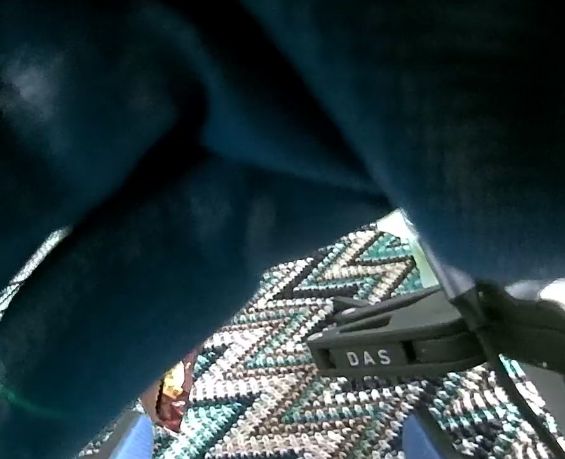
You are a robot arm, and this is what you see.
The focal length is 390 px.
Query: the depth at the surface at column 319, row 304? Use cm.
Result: 23.6 cm
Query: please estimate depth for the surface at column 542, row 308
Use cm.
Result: 9.2 cm
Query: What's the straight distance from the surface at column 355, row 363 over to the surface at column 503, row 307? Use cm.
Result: 7.1 cm
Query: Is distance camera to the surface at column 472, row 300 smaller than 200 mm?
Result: Yep
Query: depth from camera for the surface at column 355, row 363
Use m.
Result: 0.153 m
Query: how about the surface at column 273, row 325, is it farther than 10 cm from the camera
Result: Yep
